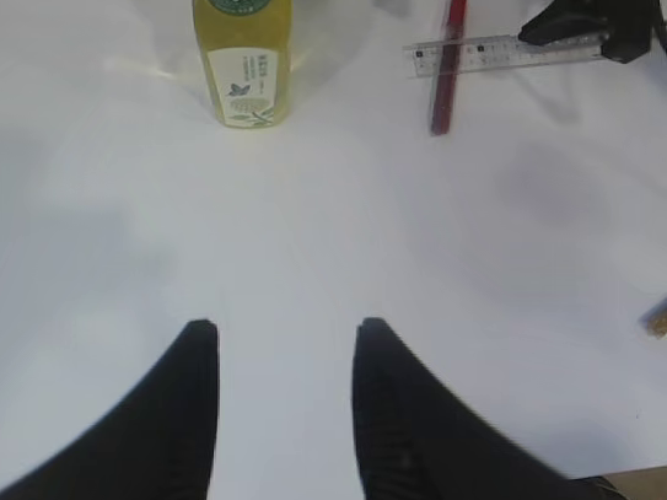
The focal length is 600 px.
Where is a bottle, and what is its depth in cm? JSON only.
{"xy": [242, 6], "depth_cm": 34.3}
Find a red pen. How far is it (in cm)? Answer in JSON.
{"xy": [455, 26], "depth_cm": 50.6}
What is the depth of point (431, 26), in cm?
51.5
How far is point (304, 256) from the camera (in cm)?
46.0
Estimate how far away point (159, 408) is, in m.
0.085
